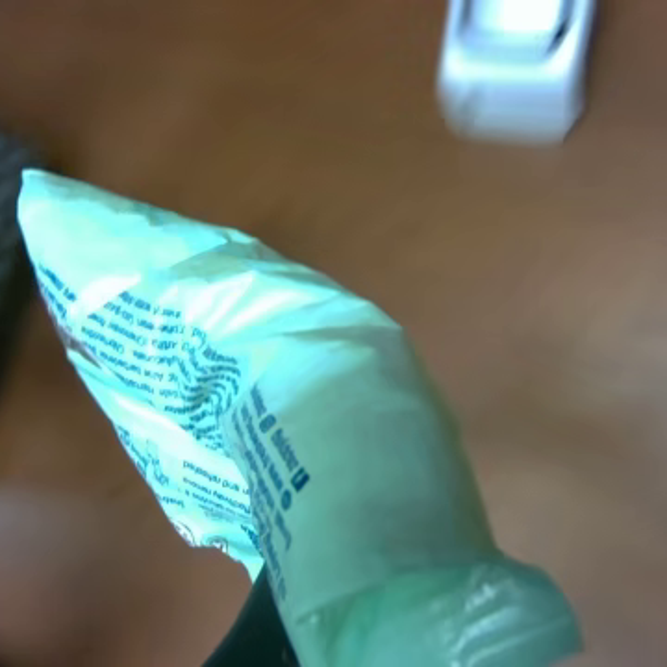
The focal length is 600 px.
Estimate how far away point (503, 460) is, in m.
0.40
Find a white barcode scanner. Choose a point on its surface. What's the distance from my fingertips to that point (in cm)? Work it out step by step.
Where the fingertips would meet: pixel (378, 551), depth ~ 9.5 cm
White barcode scanner: pixel (515, 39), depth ~ 37.9 cm
Forward = object depth - fingertip depth = 37.9 - 9.5 = 28.4 cm
Right of the fingertips ~ 8.6 cm
Down from the fingertips ~ -21.9 cm
Distance = sqrt(forward**2 + right**2 + down**2) = sqrt(28.4**2 + 8.6**2 + (-21.9)**2) = 36.9 cm
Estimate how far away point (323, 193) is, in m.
0.49
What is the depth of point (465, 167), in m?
0.45
